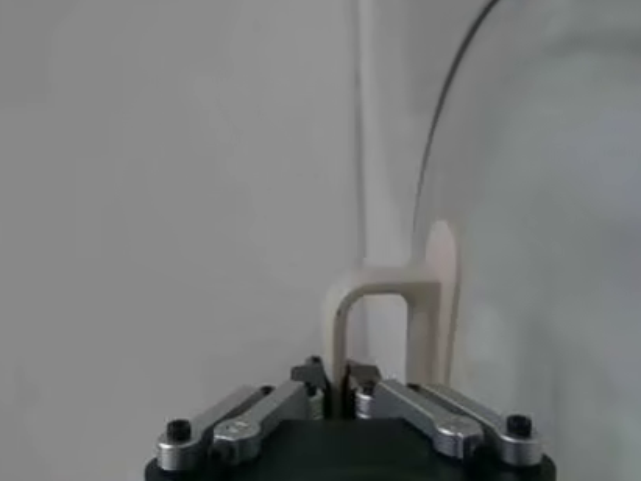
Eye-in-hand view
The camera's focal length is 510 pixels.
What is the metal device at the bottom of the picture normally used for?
It is a gripper, used for grasping and holding objects.

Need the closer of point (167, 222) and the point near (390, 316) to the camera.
point near (390, 316)

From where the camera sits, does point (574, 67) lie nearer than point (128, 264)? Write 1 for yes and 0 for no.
1

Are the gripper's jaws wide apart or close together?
The jaws are close together.

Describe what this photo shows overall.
A robot gripper with silver linkages and a black body reaches in from the bottom of the view. Its jaws are at a pale, cream-coloured handle-like piece. Behind it are plain greyish-white surfaces, with a dark curved line running up towards the top right.

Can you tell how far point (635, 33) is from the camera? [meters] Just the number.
0.163

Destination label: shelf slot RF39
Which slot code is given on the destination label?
RF39

